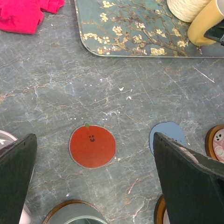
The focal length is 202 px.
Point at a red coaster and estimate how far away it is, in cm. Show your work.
Position in the image: (92, 145)
Edge pixels: (69, 144), (116, 148)
Size in the image = √((116 - 69)² + (148 - 144)²) = 47 px
Actual size ≈ 8.6 cm
Distance = focal length × actual size / size in the image = 202 × 8.6 / 47 = 37.0 cm
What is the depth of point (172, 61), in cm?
48.1
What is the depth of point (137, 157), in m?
0.38
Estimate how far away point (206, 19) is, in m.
0.43
